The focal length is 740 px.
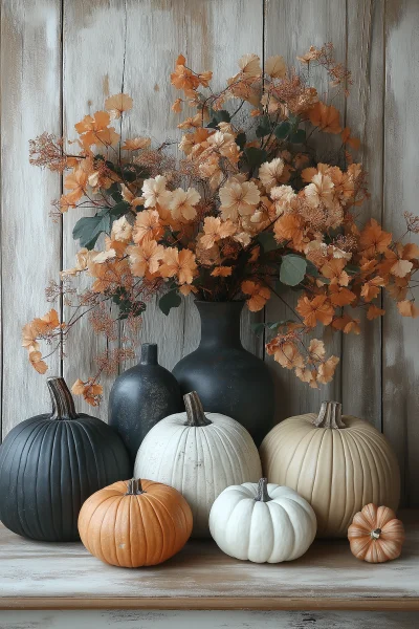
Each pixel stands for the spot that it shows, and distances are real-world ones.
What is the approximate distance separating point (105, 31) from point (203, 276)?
0.55 metres

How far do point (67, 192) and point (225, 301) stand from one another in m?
0.40

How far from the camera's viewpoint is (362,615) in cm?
114

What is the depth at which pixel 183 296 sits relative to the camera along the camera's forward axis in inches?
62.0

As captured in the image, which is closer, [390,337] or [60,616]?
[60,616]

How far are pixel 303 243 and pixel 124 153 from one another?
442mm

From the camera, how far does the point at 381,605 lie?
109 centimetres

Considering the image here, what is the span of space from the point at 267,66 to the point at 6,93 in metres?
0.54

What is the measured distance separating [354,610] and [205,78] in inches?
38.4

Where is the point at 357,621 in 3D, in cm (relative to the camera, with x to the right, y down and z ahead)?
(23, 47, 114)

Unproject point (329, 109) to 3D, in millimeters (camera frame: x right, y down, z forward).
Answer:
(241, -411, 1492)

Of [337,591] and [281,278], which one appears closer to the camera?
[337,591]

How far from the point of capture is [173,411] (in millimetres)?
1413

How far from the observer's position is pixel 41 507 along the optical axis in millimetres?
1277

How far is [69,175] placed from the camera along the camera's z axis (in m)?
1.45

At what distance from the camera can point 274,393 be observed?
1506 millimetres

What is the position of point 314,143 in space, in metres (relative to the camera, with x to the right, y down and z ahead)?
(0.22, -0.36, 1.54)

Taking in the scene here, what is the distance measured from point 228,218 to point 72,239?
1.28 feet

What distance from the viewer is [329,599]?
1091mm

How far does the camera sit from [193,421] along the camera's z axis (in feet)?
4.34
